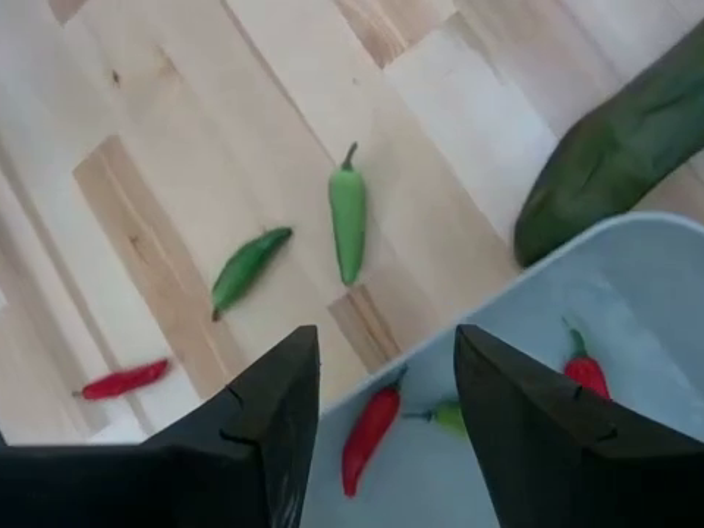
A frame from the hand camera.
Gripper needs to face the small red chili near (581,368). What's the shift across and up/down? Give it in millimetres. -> To line the gripper up with the small red chili near (581,368), it should move 89 mm to the right and 53 mm down.
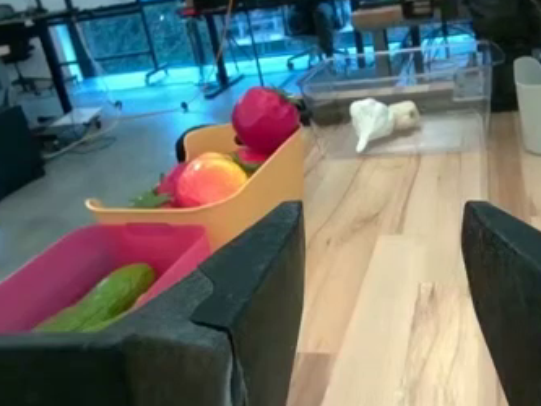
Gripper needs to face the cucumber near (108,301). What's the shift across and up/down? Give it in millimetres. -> To line the gripper up with the cucumber near (108,301), it should move 170 mm to the left and 178 mm down.
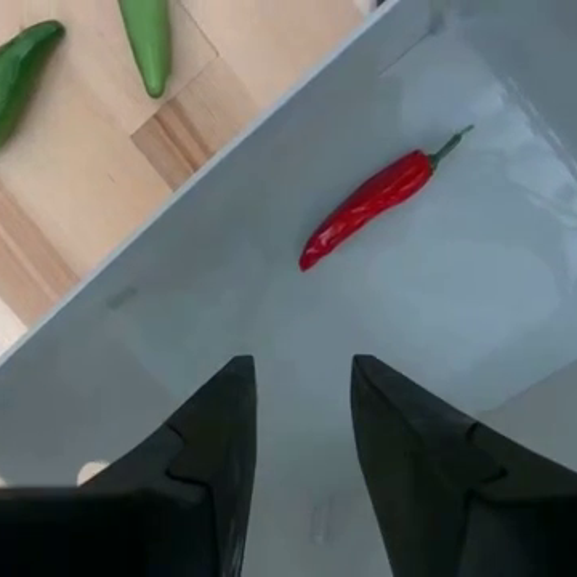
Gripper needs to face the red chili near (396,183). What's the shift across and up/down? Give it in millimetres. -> To line the gripper up with the red chili near (396,183), it should move 35 mm to the right and 30 mm up.
